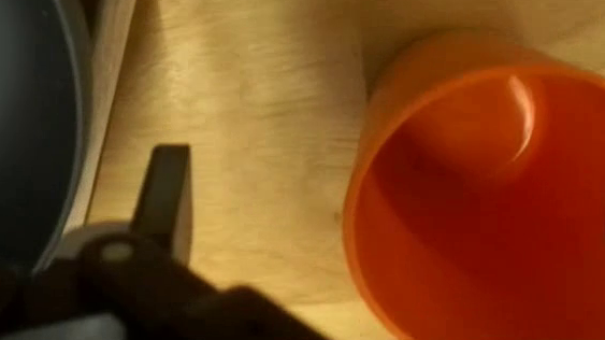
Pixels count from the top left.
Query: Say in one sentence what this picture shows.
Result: A close-up view shows an orange cup-like container on pale wood, with a dark gripper at the lower left and a dark rounded object at the left edge.
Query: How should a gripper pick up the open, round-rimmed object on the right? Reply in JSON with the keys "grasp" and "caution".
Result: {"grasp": "pinch the wall at the rim, with one finger inside and one outside", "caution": "close gently so it doesn't tip or roll"}
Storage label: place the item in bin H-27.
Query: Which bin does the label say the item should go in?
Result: Bin H-27
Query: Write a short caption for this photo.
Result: Robot gripper over a wooden surface
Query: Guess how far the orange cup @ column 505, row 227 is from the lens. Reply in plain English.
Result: It's 24.5 cm away.
